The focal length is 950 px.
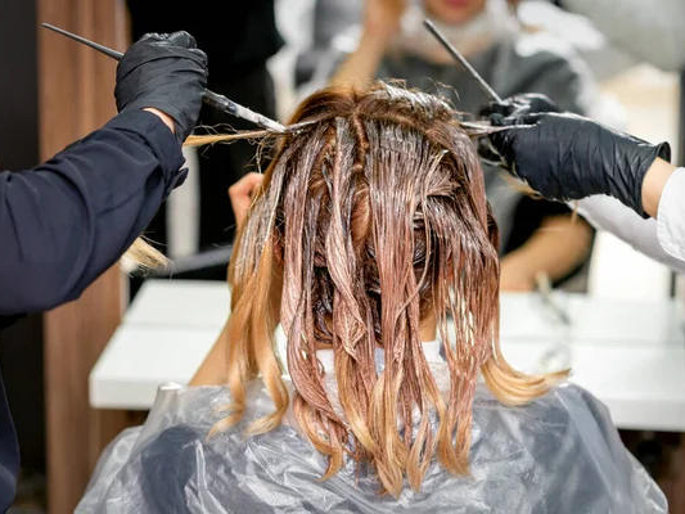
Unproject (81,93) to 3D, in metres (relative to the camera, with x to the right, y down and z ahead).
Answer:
(-0.65, -0.41, 2.38)

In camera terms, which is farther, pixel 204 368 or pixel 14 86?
pixel 14 86

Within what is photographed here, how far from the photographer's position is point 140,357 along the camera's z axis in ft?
7.84

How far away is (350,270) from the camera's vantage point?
51.1 inches

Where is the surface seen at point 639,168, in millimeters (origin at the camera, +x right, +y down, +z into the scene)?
(422, -125, 1338)

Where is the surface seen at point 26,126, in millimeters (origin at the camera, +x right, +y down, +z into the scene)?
(-879, -363, 2642)

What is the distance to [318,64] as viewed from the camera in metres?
2.41

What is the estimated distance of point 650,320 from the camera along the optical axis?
2.49 meters

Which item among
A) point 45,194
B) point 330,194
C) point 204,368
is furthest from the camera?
point 204,368

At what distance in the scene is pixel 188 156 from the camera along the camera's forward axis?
2445mm

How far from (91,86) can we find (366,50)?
0.70 metres

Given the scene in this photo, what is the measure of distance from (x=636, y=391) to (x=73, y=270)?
5.08 feet

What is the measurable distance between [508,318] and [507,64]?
664 mm

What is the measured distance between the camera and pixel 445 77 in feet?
7.68

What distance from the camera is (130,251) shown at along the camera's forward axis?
4.92 feet

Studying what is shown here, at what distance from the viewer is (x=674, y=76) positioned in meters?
2.32

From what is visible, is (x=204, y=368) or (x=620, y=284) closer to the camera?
(x=204, y=368)

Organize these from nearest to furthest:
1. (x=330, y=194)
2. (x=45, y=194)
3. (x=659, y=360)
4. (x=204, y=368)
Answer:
(x=45, y=194) → (x=330, y=194) → (x=204, y=368) → (x=659, y=360)

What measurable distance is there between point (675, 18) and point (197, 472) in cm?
164

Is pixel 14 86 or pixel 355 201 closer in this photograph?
pixel 355 201

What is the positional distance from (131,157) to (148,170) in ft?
0.08

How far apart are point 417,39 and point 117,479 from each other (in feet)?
4.50

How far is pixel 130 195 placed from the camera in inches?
43.2
